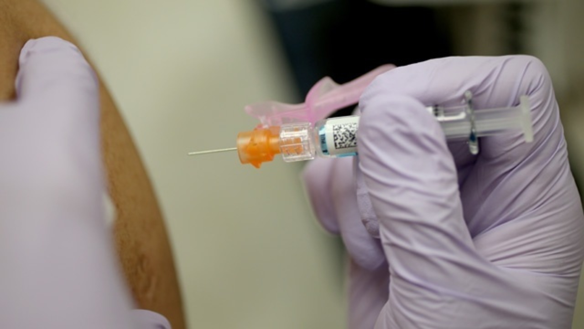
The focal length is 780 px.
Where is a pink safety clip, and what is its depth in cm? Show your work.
Position in the image: (314, 102)
Edges: (259, 119), (394, 66)
Apparent span = √((394 - 259)² + (119 - 66)²) = 145 px
Real span ≈ 3.9 cm
Distance from the camera = focal length × real span / apparent span = 780 × 3.9 / 145 = 21.0 cm
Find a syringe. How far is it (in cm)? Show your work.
Position in the image: (347, 129)
Edges: (191, 153), (529, 115)
Apparent span = √((529 - 191)² + (153 - 115)²) = 340 px
Real span ≈ 8.2 cm
Distance from the camera = focal length × real span / apparent span = 780 × 8.2 / 340 = 18.8 cm
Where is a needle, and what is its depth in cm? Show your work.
Position in the image: (213, 151)
Edges: (189, 154), (237, 149)
Apparent span = √((237 - 189)² + (154 - 149)²) = 48 px
Real span ≈ 1.2 cm
Distance from the camera = focal length × real span / apparent span = 780 × 1.2 / 48 = 19.5 cm
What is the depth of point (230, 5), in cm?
25.2
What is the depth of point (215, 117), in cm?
23.6
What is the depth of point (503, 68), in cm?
18.5
